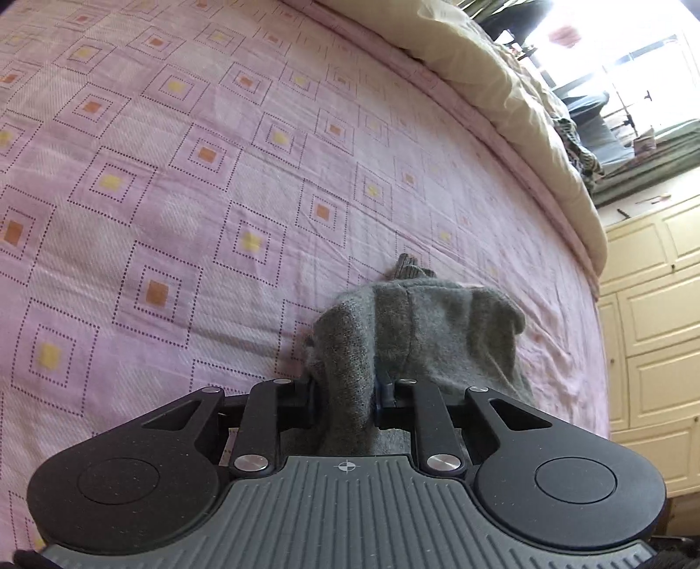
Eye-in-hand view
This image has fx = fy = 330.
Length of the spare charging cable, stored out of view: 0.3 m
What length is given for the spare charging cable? 0.3 m
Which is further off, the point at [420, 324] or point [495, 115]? point [495, 115]
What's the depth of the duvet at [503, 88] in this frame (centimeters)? 39.8 cm
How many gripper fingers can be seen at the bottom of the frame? Two fingers
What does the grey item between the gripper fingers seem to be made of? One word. Fabric
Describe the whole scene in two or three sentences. A dark two-fingered gripper is over a bed, with a piece of grey fabric bunched up between its fingers. The bed has a pinkish sheet with a pattern of nested squares, and cream bedding lies along the far edge. Cream panelled cabinet doors and a bright window are in the background on the right.
